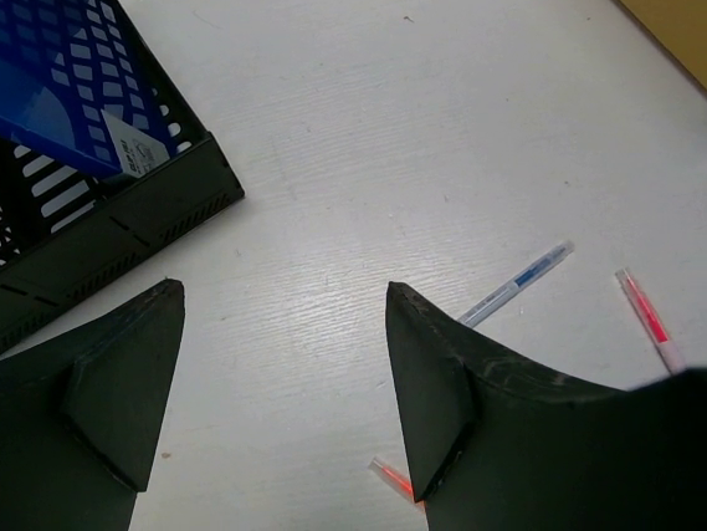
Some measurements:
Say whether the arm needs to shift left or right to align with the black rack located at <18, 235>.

left

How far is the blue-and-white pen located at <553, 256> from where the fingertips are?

275 millimeters

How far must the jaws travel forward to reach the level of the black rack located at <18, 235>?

174 millimeters

